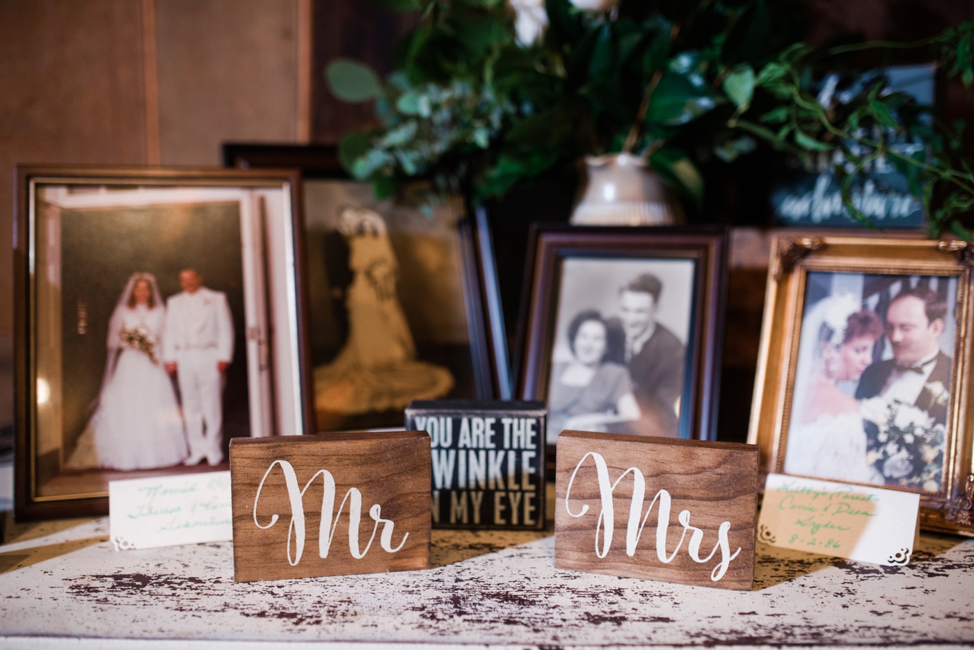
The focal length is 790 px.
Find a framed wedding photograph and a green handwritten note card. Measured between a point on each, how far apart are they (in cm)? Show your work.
Framed wedding photograph: pixel (151, 326), depth ≈ 63.3 cm
Green handwritten note card: pixel (840, 518), depth ≈ 55.5 cm
Offset across the image ≈ 53.5 cm
Depth offset = 63.3 - 55.5 = 7.8 cm
Straight-line distance = sqrt(offset across the image^2 + depth offset^2) = sqrt(53.5^2 + 7.8^2) = 54.1 cm
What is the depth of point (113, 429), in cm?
61.4
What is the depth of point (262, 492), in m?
0.51
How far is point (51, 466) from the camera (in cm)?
59.8
